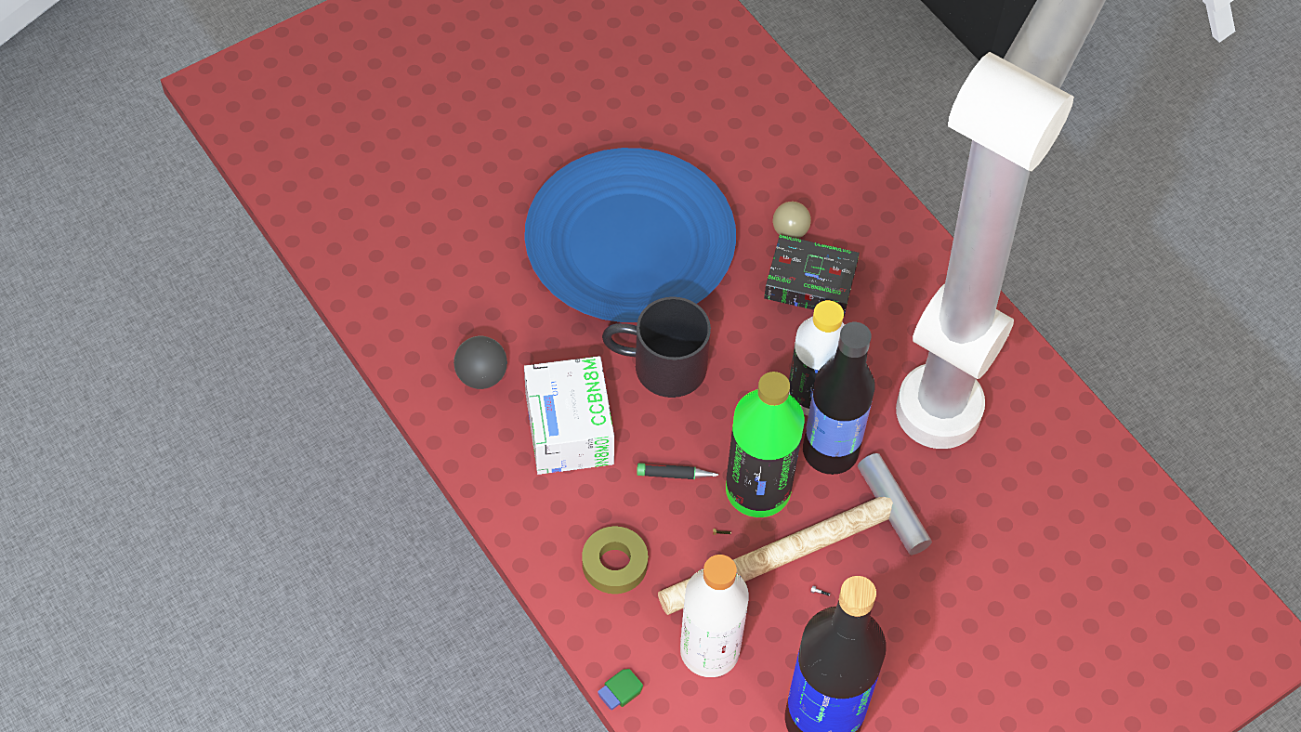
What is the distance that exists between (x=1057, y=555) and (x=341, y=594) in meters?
1.080

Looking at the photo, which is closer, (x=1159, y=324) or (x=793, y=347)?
(x=793, y=347)

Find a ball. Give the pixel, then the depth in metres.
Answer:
(480,362), 2.054 metres

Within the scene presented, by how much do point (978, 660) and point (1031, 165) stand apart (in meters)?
0.594

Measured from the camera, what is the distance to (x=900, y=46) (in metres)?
3.197

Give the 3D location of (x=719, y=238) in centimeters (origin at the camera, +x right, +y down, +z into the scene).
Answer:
(7.7, -14.3, 218.4)

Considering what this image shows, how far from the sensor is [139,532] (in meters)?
2.721

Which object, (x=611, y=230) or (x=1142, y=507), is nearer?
(x=1142, y=507)

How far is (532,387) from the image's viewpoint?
79.84 inches

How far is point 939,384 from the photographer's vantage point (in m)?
1.999

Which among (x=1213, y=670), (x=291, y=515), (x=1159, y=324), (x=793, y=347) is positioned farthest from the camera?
(x=1159, y=324)

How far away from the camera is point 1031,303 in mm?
2948

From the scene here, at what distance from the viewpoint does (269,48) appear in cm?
232.9

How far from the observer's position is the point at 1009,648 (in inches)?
77.15

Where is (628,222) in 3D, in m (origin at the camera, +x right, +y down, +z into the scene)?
(-0.025, -0.162, 2.208)

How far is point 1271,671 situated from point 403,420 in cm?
92.4

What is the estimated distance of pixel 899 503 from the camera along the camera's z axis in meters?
2.011

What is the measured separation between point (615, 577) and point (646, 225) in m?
0.442

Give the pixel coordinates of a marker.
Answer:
[672, 471]
